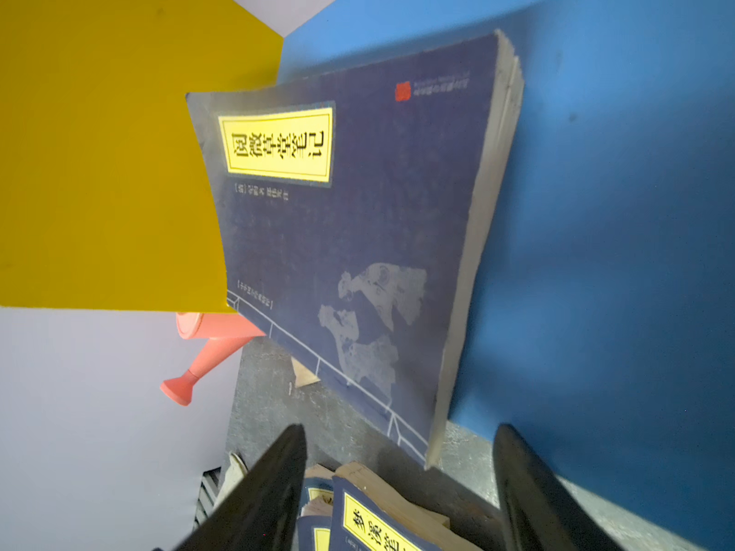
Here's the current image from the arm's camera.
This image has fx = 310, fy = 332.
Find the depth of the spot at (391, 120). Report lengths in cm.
10.8 centimeters
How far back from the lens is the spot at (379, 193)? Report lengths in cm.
11.5 centimeters
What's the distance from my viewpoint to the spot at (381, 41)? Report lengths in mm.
155 millimeters
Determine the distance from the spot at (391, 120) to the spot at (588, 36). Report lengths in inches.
2.6 inches
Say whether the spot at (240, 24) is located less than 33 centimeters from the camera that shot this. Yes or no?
yes
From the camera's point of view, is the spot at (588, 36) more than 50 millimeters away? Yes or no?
yes
